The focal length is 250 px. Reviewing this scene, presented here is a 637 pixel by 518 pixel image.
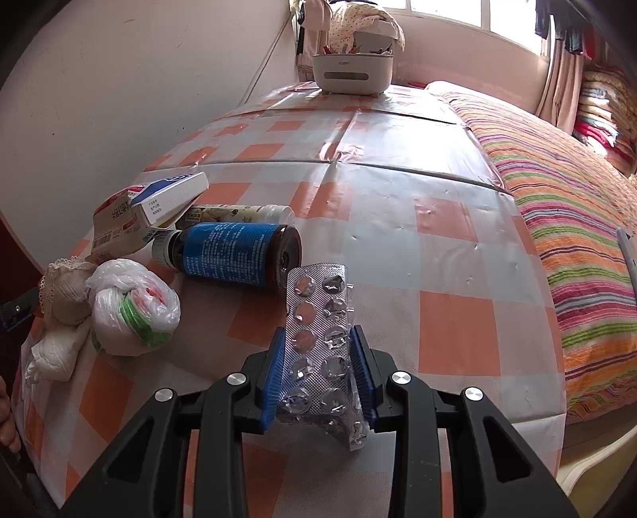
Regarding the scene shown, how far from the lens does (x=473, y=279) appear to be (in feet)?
0.498

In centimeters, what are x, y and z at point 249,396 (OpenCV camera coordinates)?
(-2.3, 4.2, 7.2)

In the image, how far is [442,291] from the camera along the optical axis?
14.8cm

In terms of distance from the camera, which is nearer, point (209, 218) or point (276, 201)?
point (209, 218)

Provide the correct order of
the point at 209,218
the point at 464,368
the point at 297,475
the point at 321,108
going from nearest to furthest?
the point at 297,475 → the point at 464,368 → the point at 209,218 → the point at 321,108

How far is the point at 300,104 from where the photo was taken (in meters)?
0.459

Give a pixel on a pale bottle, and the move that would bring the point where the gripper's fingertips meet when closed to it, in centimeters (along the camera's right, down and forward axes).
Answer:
(238, 212), offset (-5.9, -7.9, 3.9)

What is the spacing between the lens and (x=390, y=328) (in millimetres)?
136

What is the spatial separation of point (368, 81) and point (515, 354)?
620mm

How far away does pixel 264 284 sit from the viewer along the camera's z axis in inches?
4.89

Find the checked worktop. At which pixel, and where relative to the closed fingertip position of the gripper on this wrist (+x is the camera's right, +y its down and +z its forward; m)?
[398, 207], offset (0.069, -0.092, 0.074)

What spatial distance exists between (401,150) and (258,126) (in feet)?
0.853

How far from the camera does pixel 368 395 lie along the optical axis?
74 mm

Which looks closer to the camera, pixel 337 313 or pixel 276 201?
pixel 337 313

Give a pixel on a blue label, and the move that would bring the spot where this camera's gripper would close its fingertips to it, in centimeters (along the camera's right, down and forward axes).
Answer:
(235, 255), offset (-4.5, -4.5, -0.4)

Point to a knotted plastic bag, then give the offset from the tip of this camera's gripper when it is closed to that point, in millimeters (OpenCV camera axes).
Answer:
(131,307), offset (-85, -20, -43)

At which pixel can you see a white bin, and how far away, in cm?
(352,73), 45.0 cm

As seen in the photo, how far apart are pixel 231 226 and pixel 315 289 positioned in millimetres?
62

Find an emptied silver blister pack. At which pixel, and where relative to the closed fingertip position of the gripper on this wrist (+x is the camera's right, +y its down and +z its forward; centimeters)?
(318, 339), offset (-0.1, -0.5, -1.8)

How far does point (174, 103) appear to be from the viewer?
1.645ft

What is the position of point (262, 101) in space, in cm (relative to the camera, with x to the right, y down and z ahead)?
(-14.9, -45.5, 53.0)

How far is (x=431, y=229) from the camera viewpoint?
0.185 m

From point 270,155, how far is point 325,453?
31.4 cm
